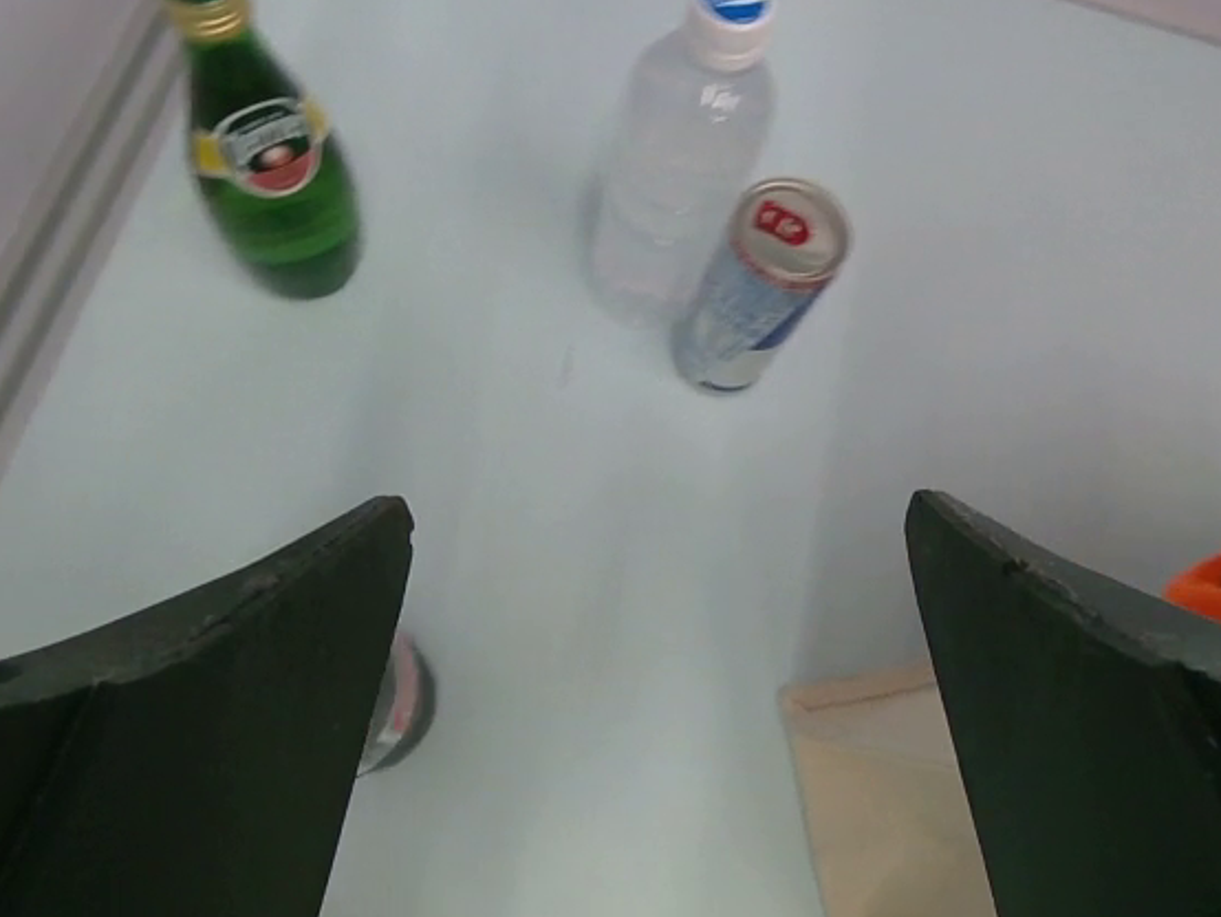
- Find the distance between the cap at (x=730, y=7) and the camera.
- around 0.304 m
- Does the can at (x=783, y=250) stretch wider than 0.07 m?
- no
